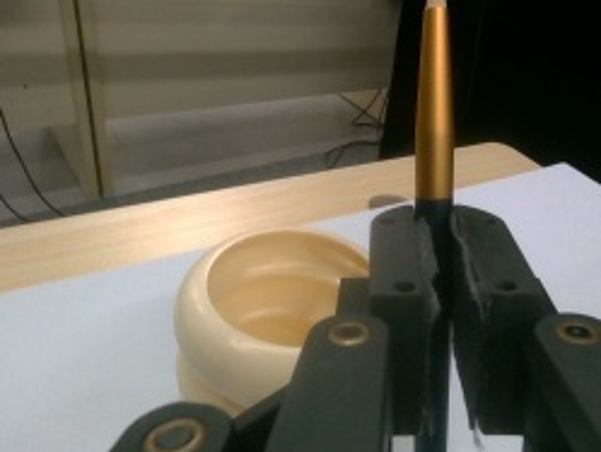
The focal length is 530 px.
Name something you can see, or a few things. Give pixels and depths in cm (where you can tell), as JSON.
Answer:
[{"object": "gold handle", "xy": [433, 85]}, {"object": "cup", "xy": [264, 296], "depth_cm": 28.1}]

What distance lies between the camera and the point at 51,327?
0.33 m

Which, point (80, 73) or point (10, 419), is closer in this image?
point (10, 419)

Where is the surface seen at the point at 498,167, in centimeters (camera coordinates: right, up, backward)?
(24.1, 7.1, -60.8)

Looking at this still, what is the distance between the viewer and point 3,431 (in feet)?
0.91

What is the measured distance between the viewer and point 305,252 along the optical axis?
0.27 meters

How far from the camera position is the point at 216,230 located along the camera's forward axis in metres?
0.46

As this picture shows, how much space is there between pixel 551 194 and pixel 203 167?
1352mm

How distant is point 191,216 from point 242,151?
1.41 m

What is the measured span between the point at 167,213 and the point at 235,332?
0.28 metres

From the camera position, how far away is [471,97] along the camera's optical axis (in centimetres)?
147.2

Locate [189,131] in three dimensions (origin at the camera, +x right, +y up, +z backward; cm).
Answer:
(-34.7, 30.3, -174.7)

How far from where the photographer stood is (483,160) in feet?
2.04

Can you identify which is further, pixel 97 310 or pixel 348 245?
pixel 97 310

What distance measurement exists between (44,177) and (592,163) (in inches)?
56.31

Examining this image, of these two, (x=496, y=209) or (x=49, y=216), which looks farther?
(x=49, y=216)

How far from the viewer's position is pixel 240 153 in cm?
183.9

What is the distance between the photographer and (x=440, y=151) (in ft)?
0.27
